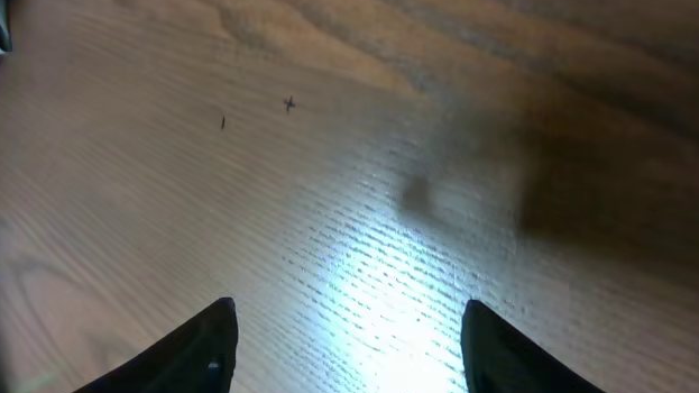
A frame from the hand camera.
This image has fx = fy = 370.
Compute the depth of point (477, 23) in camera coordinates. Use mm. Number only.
114

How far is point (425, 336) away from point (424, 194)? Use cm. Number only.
5.4

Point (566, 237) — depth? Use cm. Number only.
11.2

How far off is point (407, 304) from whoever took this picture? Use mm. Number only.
139

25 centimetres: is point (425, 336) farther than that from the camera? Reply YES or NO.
NO

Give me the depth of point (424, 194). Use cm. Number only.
13.0

